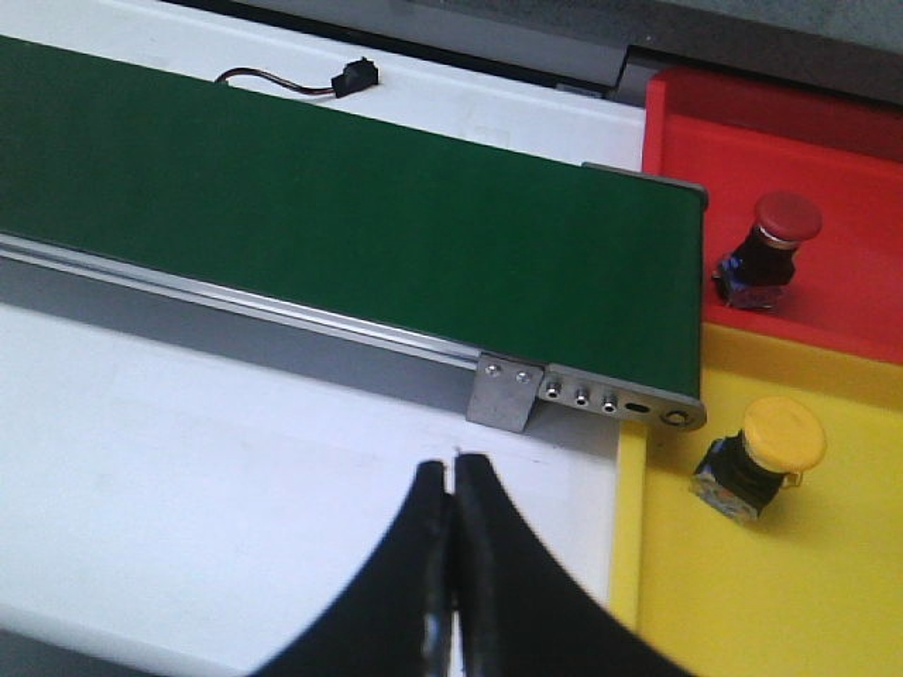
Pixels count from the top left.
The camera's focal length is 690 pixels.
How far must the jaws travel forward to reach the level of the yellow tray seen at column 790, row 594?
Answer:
187 millimeters
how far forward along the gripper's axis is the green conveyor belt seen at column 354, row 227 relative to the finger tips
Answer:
277 millimeters
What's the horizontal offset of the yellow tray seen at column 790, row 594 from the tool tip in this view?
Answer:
169 millimeters right
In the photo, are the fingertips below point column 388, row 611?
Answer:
no
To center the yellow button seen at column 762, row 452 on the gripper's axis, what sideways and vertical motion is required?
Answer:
139 millimeters right; 96 millimeters down
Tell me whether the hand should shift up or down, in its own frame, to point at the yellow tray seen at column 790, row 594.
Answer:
down
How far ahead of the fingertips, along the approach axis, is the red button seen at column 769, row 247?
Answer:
303 millimeters
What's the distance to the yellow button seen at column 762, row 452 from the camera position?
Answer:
318 millimeters
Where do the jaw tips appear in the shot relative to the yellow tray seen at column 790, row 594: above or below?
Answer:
above
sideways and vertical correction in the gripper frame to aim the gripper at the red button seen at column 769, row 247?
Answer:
184 millimeters right; 32 millimeters down
